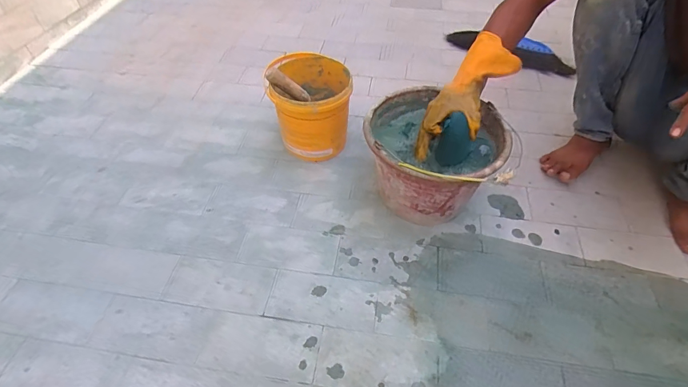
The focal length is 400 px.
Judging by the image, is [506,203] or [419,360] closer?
[419,360]

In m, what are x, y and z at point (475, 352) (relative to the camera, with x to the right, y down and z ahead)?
(0.227, 0.273, 0.694)

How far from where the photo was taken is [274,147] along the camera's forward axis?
104.6 centimetres

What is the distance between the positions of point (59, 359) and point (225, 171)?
494 millimetres

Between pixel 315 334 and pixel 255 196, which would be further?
pixel 255 196

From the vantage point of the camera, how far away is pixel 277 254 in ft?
2.704

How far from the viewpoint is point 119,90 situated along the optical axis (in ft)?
3.934

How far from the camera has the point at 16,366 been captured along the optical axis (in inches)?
27.18

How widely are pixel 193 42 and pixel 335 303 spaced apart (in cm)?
107.4

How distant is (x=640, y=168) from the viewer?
3.222 ft

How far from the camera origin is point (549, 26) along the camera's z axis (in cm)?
150.5

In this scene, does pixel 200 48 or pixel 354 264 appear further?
pixel 200 48

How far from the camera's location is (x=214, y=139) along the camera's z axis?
1.111 metres

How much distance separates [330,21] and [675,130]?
1.257 meters

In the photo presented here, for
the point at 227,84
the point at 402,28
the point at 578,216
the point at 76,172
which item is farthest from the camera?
the point at 402,28

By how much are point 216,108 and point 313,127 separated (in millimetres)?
450

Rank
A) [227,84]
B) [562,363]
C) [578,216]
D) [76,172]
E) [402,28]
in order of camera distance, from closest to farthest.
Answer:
1. [562,363]
2. [578,216]
3. [76,172]
4. [227,84]
5. [402,28]

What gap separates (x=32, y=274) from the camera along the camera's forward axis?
0.814m

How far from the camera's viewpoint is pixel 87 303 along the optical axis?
29.97 inches

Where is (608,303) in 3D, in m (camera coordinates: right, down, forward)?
(0.498, 0.207, 0.759)

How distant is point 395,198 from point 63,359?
67.4 cm

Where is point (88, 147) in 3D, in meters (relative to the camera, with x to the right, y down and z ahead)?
(-0.680, -0.122, 1.069)

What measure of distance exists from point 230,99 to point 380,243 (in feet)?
2.363
